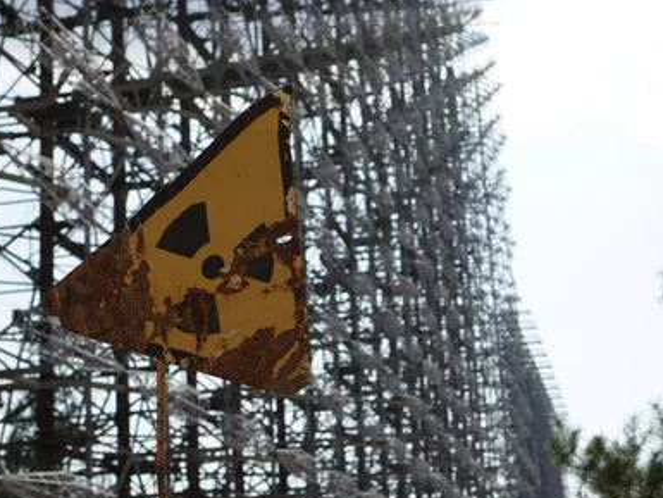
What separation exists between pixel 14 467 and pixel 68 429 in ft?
18.9

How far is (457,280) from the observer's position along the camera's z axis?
48.2 metres

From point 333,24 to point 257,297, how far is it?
1191 inches

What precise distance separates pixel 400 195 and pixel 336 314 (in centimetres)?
903

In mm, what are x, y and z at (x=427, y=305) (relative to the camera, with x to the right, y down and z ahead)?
(2417, 1424, 41383)

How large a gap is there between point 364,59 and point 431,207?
36.0 ft

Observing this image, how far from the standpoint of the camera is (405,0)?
43202mm

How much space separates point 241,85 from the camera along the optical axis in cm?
2790

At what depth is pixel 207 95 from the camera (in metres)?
24.5

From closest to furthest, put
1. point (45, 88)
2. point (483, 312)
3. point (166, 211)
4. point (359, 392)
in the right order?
point (166, 211) → point (45, 88) → point (359, 392) → point (483, 312)

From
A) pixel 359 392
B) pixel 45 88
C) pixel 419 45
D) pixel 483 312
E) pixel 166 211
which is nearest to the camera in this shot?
pixel 166 211

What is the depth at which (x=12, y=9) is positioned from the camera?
24.5 m

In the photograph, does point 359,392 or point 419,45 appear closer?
point 359,392

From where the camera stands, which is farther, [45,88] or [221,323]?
[45,88]

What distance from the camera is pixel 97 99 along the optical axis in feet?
73.1

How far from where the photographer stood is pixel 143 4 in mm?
26456

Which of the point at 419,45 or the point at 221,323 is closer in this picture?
the point at 221,323

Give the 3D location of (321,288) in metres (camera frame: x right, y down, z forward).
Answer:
(-0.22, 0.84, 35.01)

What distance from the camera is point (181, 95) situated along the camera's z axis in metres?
26.2

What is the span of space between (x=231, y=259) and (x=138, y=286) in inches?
11.1

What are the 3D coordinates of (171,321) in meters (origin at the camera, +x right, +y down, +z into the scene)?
(-0.46, 0.21, 4.78)

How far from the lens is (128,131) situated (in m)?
25.7

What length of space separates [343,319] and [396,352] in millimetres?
3636
